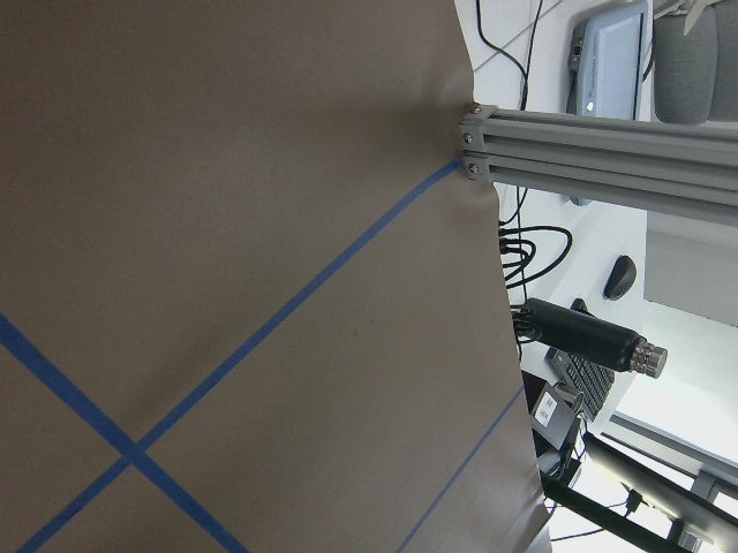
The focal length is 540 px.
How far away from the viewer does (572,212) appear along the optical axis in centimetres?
96.0

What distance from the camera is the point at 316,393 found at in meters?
0.455

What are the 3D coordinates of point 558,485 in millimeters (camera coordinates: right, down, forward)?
(404, 442, 1140)

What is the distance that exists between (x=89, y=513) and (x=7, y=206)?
0.198 m

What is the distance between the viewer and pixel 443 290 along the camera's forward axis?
548 millimetres

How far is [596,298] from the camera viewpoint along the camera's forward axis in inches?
46.11

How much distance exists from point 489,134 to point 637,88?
2.085ft

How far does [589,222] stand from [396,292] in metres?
0.679

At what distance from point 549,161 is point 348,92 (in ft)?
0.586

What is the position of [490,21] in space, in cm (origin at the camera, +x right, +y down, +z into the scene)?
(14.8, -31.4, 65.2)

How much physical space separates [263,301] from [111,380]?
0.112 metres

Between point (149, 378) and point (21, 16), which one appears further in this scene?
point (149, 378)

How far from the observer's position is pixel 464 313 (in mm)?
590

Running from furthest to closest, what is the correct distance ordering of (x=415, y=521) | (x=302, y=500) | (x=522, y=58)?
1. (x=522, y=58)
2. (x=415, y=521)
3. (x=302, y=500)

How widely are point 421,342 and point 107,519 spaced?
0.313m

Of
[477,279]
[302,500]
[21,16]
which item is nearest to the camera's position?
[21,16]

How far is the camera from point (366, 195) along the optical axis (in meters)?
0.429

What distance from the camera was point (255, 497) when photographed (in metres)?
0.436

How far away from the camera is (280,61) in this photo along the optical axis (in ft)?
1.121

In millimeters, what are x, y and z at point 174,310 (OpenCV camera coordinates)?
(-123, 20, 338)

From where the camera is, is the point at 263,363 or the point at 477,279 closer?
the point at 263,363

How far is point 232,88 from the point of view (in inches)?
12.73

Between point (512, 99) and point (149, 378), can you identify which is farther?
point (512, 99)
